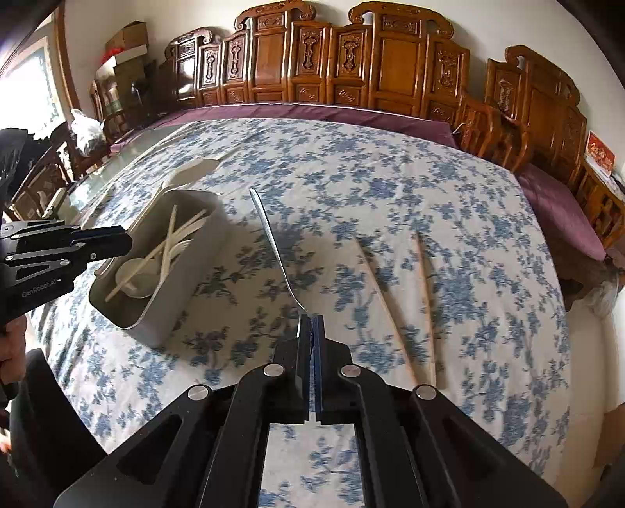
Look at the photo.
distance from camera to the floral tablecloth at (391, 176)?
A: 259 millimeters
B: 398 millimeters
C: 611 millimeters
B
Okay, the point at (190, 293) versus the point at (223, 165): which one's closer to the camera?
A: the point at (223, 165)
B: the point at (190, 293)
B
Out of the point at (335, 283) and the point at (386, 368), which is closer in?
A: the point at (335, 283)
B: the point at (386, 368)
B
